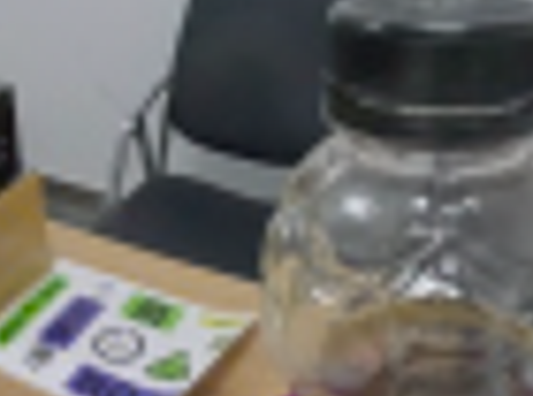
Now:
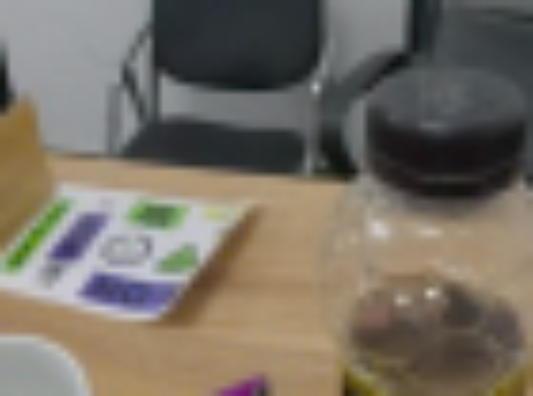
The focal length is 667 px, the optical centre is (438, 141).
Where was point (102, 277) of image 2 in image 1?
[90, 372]
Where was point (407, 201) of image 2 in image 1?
moved
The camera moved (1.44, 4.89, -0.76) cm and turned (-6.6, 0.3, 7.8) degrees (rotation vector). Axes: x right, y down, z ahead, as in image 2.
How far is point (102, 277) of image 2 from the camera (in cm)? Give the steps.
Match in image 1: (90, 372)
Lens distortion: too large to triangulate
Estimated depth: about 42.1 cm
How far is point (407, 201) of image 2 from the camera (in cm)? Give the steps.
Match in image 1: it moved, so can't triangulate
Estimated depth: about 14.6 cm
